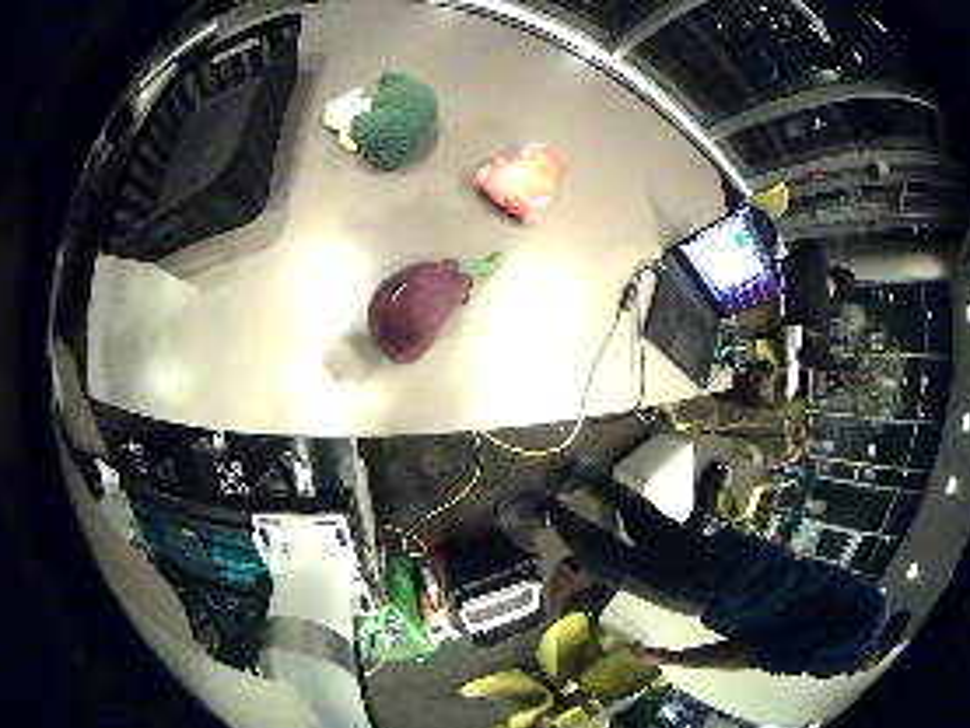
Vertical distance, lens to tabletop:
0.369 metres.
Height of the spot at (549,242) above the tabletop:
0.000 metres.
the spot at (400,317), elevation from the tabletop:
0.082 metres.
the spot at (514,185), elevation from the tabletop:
0.061 metres.
